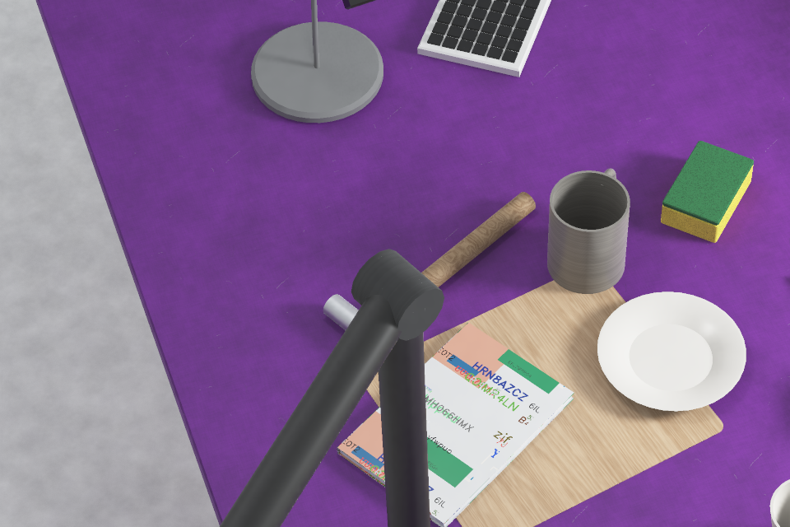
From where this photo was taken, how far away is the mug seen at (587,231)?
2.62 metres
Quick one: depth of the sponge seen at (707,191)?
2.75 metres
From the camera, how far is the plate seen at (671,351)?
2.65 metres
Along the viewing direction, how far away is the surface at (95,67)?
2.95 metres
